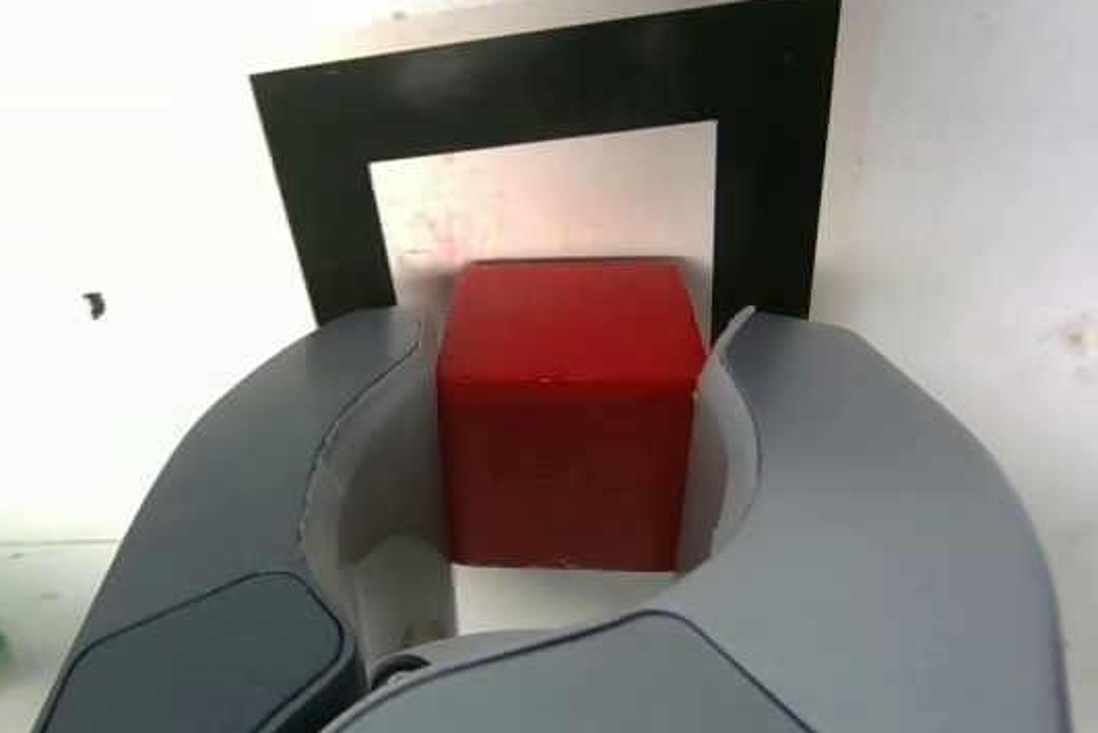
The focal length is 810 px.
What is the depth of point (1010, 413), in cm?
16.2
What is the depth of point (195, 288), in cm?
16.7
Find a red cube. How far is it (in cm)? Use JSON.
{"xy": [568, 411], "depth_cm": 11.6}
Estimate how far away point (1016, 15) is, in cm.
12.3
